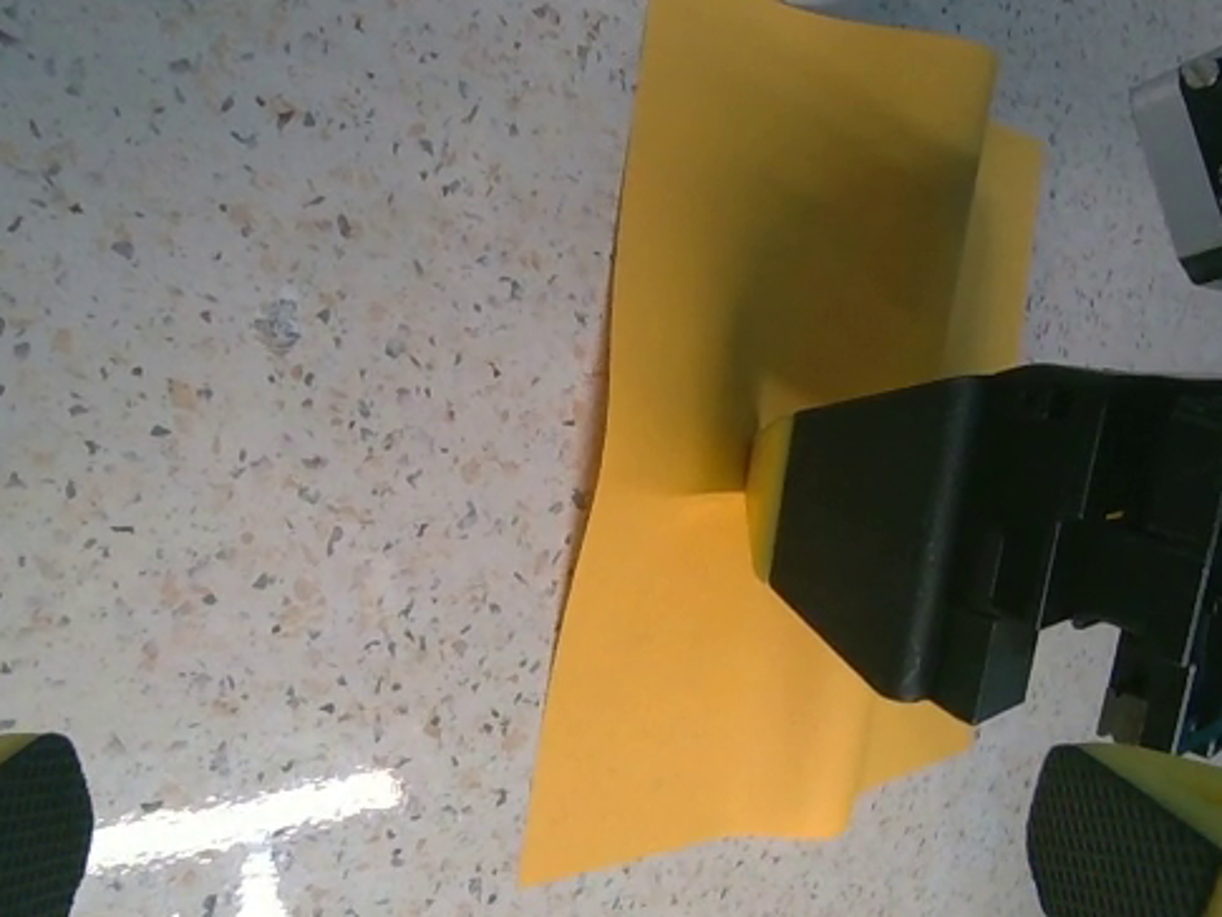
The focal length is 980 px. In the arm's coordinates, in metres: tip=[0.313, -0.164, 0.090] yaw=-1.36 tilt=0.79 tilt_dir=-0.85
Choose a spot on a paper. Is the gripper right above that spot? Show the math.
Paper: pixel (830, 202)
Spot straight below the gripper: (220, 599)
Offset right in the picture: about 0.155 m
Offset up in the picture: about 0.071 m
Picture right, in the arm's axes = (cos(yaw), sin(yaw)) = (cos(-1.36), sin(-1.36)) = (0.209, -0.978)
Picture up, in the arm's axes = (-sin(yaw), cos(yaw)) = (0.978, 0.209)
Move = offset right * picture right + offset up * picture up = 0.155 * (0.209, -0.978) + 0.071 * (0.978, 0.209) = (0.102, -0.137) m
New position = tip + move = (0.313, -0.164) + (0.102, -0.137) = (0.415, -0.301) m
Length of the move = sqrt(0.102^2 + (-0.137)^2) = 0.171 m
Lined up (within 0.02 m)? 0.171 >= 0.02, so no
